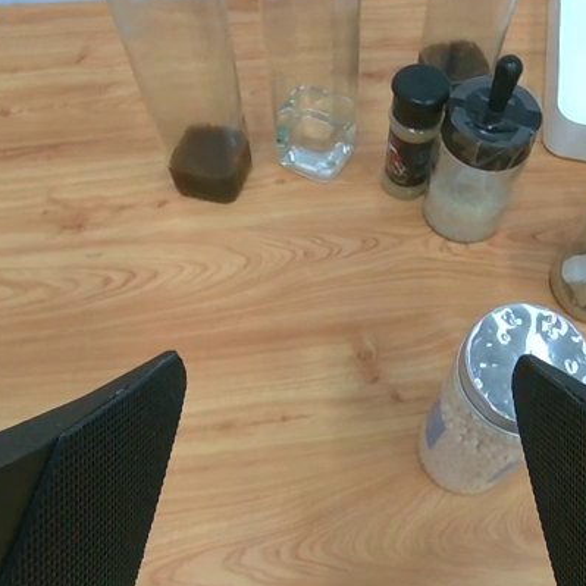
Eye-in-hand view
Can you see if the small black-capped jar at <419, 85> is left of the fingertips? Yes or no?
no
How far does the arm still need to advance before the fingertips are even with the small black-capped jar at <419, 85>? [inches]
about 10.7 in
